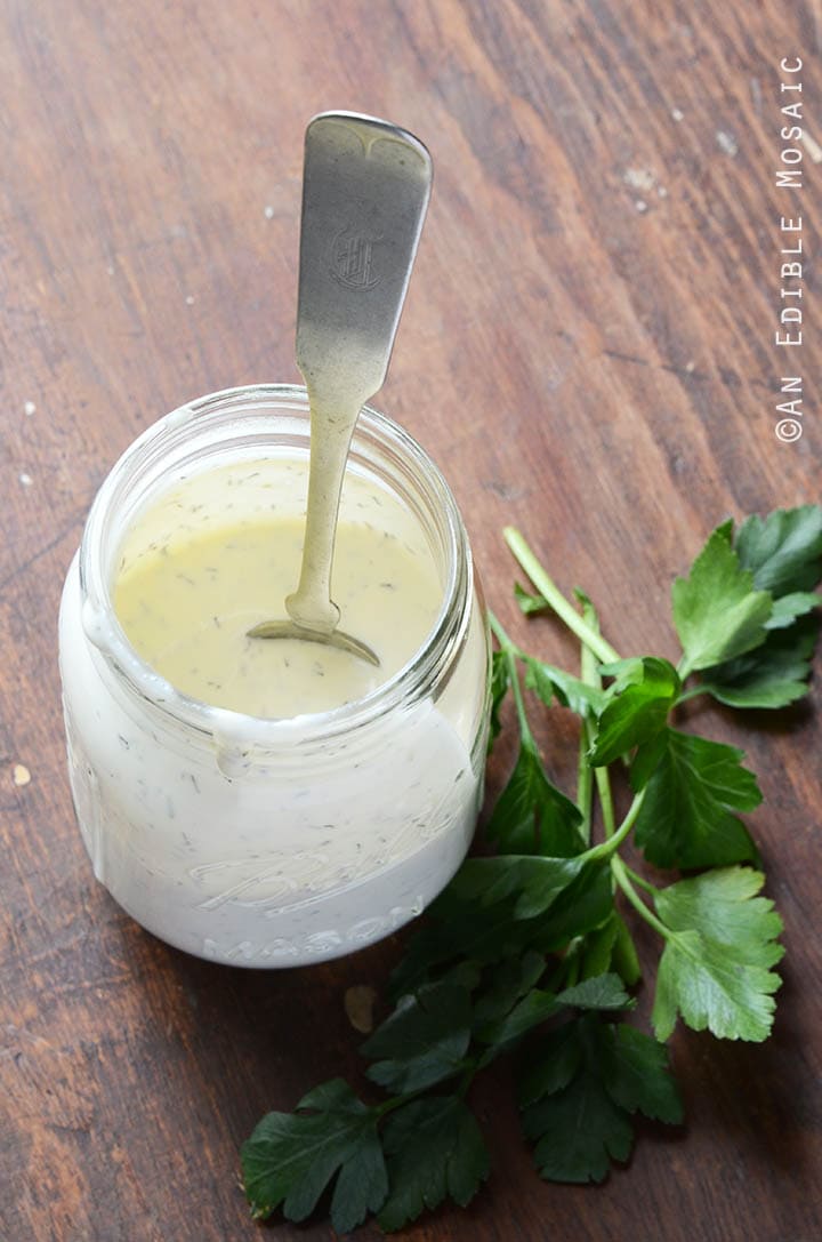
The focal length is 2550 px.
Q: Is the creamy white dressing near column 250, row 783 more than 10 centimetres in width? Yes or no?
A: no
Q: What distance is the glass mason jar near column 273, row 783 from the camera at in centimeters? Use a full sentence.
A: Seen from the camera, the glass mason jar near column 273, row 783 lies at a depth of 46.5 centimetres.
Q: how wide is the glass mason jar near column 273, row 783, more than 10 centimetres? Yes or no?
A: no
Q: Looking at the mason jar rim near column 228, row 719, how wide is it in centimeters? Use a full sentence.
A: The estimated width of the mason jar rim near column 228, row 719 is 7.1 centimetres.
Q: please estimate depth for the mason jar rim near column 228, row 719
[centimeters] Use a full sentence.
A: In camera coordinates, the mason jar rim near column 228, row 719 has a depth of 45.0 centimetres.
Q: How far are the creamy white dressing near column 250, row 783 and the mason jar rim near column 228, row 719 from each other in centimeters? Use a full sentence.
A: The mason jar rim near column 228, row 719 lies at a distance from the creamy white dressing near column 250, row 783 of about 2.0 centimetres.
